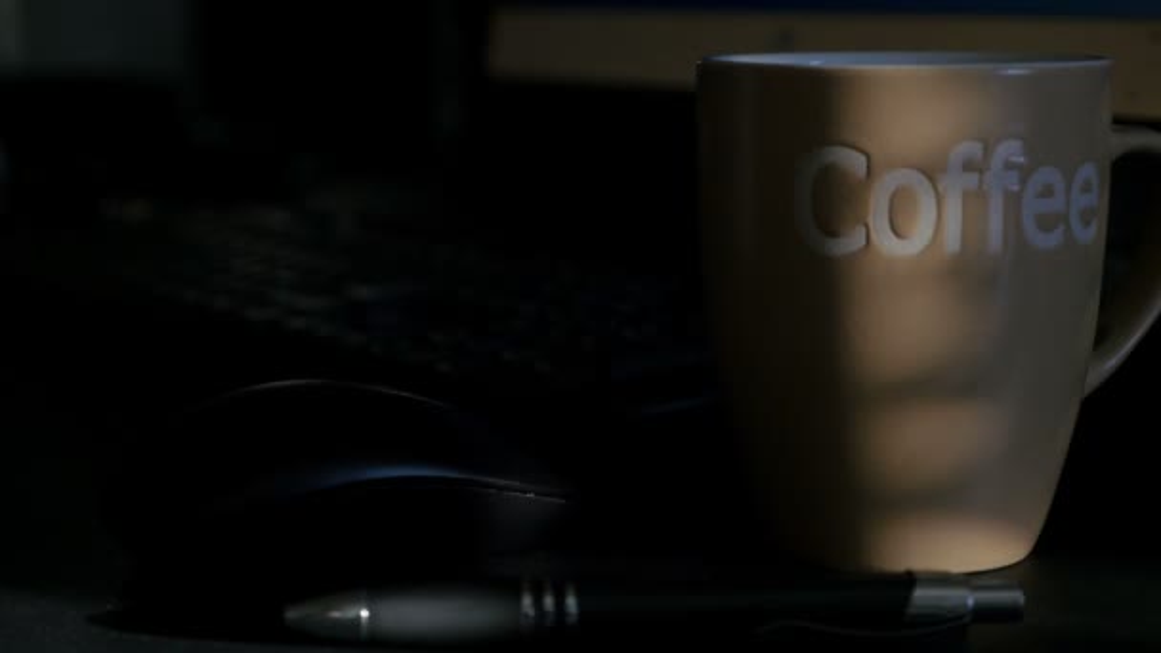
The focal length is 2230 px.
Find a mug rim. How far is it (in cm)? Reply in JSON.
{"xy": [907, 62], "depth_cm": 49.3}
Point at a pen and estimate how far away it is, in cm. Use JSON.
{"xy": [650, 608], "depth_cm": 42.9}
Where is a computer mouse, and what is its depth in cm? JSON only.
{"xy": [323, 495], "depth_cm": 45.0}
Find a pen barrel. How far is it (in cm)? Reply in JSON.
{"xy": [739, 604], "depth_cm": 42.9}
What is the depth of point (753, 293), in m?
0.459
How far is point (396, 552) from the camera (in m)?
0.465
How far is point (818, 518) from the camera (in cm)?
46.6
